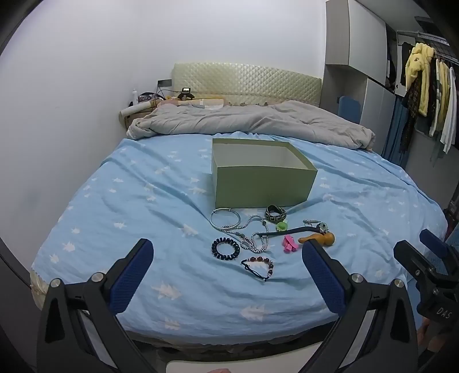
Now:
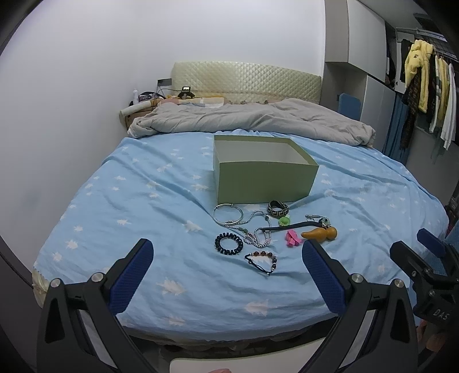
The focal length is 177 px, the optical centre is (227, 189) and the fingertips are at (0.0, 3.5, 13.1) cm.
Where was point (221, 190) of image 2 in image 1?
[218, 195]
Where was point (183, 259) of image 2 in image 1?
[179, 263]
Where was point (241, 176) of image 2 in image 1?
[238, 180]
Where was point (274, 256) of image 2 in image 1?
[270, 262]
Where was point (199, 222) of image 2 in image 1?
[196, 226]
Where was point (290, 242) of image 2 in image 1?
[287, 248]
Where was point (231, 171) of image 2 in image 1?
[229, 175]
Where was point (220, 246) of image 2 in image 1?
[216, 251]
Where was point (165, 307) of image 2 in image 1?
[160, 311]
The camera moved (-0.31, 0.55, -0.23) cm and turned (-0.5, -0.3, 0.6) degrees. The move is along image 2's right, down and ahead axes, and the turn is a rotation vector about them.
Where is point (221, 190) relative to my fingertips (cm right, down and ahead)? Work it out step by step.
Match in image 1: (218, 195)
Lens distortion: small
Without the rotation = (218, 195) rotated by (0.5, 0.3, -0.6) degrees = (219, 194)
Parallax in y = 194 − 190 = 4 px, too small to triangulate
Depth ≈ 38.3 cm
Right of the camera ≈ -1.3 cm
Down from the camera ≈ 0.4 cm
From the fingertips = (right, down, depth) − fingertips = (-1.3, 0.4, 38.3) − (0.0, 3.5, 13.1) = (-1.3, -3.1, 25.2) cm
If I closed now, would that point be between the fingertips? no
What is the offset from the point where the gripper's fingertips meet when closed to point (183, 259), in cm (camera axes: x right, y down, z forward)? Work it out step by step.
Match in image 1: (179, 263)
Lens distortion: small
Without the rotation = (179, 263) rotated by (0.5, 0.3, -0.6) degrees = (181, 262)
Parallax in y = 262 − 259 = 3 px, too small to triangulate
Depth ≈ 27.4 cm
Right of the camera ≈ -7.3 cm
Down from the camera ≈ 11.8 cm
From the fingertips = (right, down, depth) − fingertips = (-7.3, 11.8, 27.4) − (0.0, 3.5, 13.1) = (-7.3, 8.3, 14.3) cm
If I closed now, would that point be between the fingertips? no
